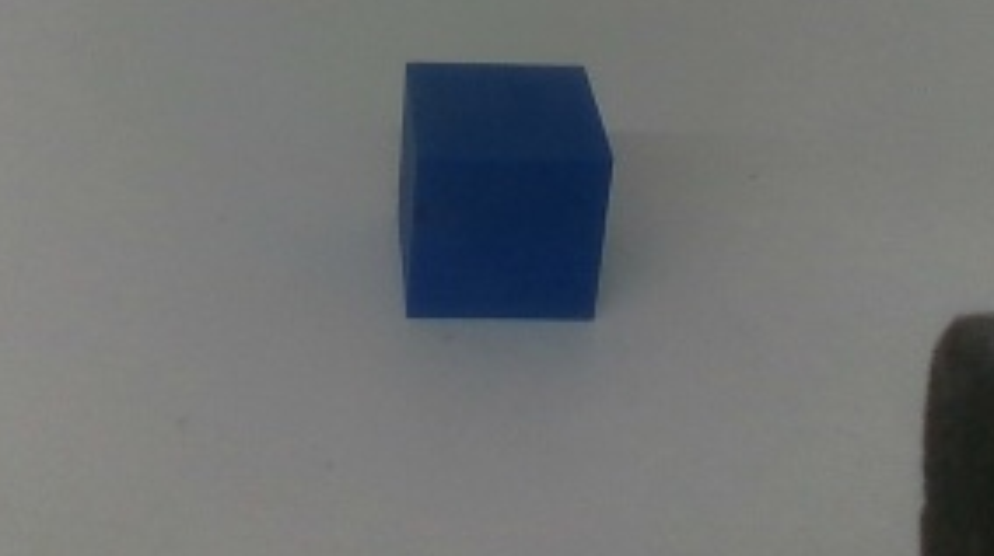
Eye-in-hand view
the blue cube how wide
(Unit: cm) -> Best guess: 5.1 centimeters.
Range to the blue cube? (Unit: cm) -> About 38.6 centimeters from the camera.
